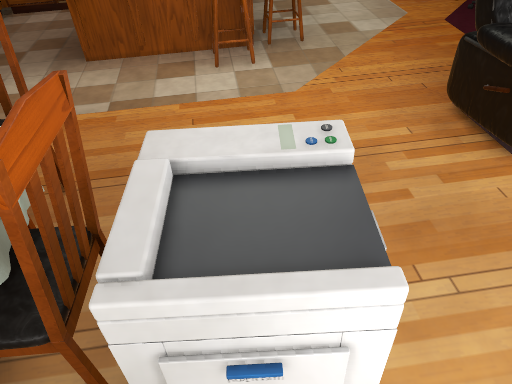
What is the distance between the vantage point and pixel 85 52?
3.65 metres

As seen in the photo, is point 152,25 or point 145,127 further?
point 152,25

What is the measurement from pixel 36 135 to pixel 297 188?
22.68 inches

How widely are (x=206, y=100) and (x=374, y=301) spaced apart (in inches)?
101.79

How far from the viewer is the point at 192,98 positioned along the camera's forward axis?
9.964ft

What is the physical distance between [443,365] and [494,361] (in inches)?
7.09

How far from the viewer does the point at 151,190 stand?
0.81m

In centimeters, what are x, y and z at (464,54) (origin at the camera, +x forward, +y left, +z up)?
(246.3, -128.7, 84.8)

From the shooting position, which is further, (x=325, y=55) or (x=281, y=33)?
(x=281, y=33)

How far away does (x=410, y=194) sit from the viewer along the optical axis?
6.848ft

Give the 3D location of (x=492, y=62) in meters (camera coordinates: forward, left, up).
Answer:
(2.260, -1.339, 0.733)

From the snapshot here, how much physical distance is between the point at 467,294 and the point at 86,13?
354.5cm

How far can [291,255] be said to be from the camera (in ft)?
2.39

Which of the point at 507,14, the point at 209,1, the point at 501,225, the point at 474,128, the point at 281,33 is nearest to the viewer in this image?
the point at 501,225

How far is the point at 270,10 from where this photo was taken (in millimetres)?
3645

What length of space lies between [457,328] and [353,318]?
1.08 meters

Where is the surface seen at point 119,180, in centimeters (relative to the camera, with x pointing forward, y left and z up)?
(229.6, 78.5, 6.6)

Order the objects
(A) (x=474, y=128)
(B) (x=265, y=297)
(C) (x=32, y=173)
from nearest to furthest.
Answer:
(B) (x=265, y=297) → (C) (x=32, y=173) → (A) (x=474, y=128)

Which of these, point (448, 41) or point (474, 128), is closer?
point (474, 128)

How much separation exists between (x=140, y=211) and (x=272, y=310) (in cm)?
31.5

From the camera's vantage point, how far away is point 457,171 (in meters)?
2.21

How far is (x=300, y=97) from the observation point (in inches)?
116.93

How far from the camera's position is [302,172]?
0.92 metres
